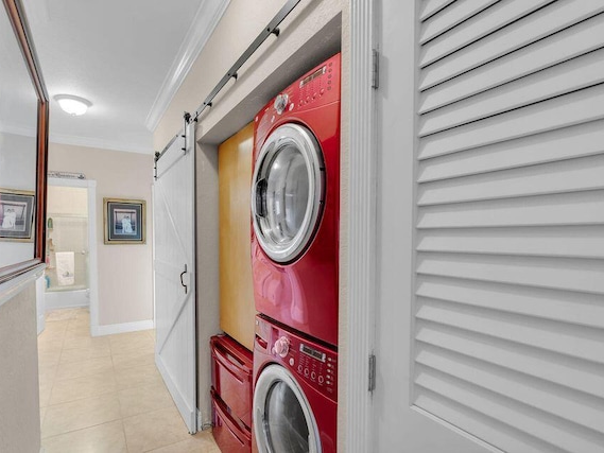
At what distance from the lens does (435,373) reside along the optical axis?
0.67m

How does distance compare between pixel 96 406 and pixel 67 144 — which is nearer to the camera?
pixel 96 406

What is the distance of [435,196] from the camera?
667mm

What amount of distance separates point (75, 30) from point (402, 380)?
2.62 m

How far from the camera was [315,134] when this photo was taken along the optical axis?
1026mm

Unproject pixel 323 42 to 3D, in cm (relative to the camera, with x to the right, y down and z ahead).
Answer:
(7, -64, 107)

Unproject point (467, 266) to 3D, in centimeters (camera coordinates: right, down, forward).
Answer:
(32, 8, 62)

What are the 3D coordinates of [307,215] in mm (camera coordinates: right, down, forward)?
(17, -36, 1040)

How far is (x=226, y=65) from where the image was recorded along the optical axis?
1.70m

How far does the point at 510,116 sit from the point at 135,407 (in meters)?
3.06

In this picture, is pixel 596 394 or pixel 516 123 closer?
pixel 596 394

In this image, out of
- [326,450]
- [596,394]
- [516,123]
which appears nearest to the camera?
[596,394]

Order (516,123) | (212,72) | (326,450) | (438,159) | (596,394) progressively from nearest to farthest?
(596,394), (516,123), (438,159), (326,450), (212,72)

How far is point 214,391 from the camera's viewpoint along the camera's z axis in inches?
80.9

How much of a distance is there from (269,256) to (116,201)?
387cm

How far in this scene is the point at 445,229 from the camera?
0.65 meters

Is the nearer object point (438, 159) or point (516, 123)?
point (516, 123)

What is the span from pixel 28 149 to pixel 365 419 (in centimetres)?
144

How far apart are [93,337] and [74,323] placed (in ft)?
3.39

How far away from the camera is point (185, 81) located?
2391mm

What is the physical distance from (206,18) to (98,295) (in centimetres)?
384

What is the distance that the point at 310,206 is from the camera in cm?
102

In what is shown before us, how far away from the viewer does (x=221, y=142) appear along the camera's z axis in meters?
2.13
